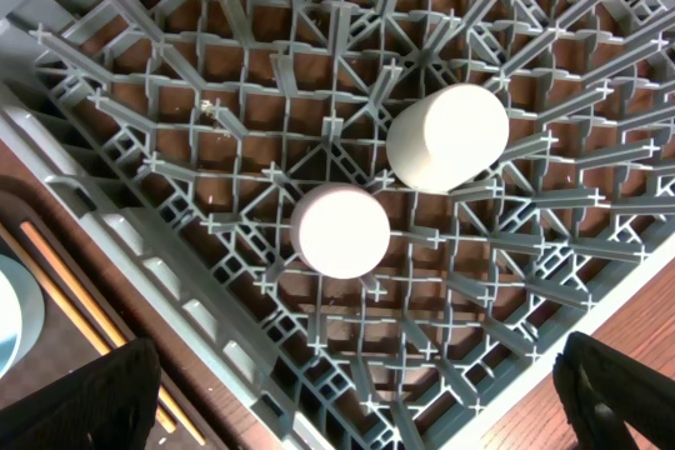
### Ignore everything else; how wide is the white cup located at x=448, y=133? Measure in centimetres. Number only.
6.1

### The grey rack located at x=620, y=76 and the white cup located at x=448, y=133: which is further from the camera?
grey rack

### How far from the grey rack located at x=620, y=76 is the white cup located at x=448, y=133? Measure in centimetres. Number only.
21.7

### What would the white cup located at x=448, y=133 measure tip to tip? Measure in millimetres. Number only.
91

